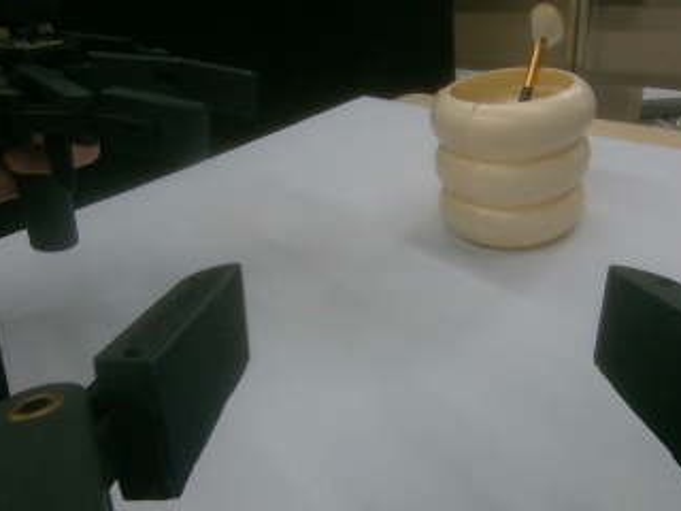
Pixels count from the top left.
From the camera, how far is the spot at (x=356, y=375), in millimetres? Looks like 248 millimetres.
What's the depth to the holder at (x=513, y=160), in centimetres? The camera is 27.0 centimetres from the holder at (x=513, y=160).
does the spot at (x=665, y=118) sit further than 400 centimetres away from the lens No.
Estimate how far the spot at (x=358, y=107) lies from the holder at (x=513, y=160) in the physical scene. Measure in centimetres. Just about 39.9 centimetres.
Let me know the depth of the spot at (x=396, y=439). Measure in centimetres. About 21.1 centimetres from the camera.
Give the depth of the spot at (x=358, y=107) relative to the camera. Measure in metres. It's 0.633 metres away.
